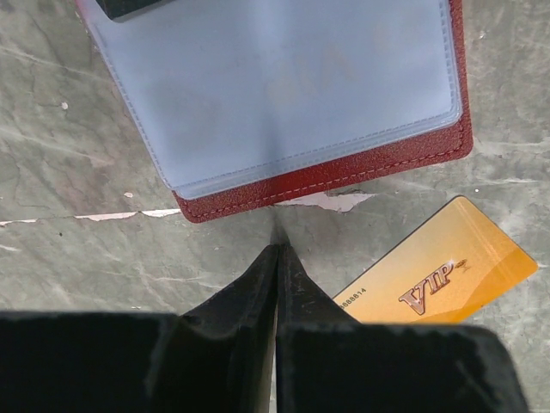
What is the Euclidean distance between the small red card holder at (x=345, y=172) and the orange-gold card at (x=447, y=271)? Approximately 66 millimetres
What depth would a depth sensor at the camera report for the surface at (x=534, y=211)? Approximately 135 millimetres
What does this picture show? A dark gripper is over a grey marbled surface with a gold VIP card and a dark red holder with a clear, pale bluish sleeve on it.
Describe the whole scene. A grey marbled surface with a cracked, peeling line across it fills the background. A dark red holder with stitched edges and a pale bluish plastic sleeve lies at the top, with part of a black object over its upper left, and a gold card marked VIP lies at the lower right. The black fingers of a gripper come in from the bottom edge and partly cover the card.
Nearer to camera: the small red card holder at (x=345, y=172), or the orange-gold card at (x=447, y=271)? The small red card holder
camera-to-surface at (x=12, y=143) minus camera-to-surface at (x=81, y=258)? Approximately -25 millimetres
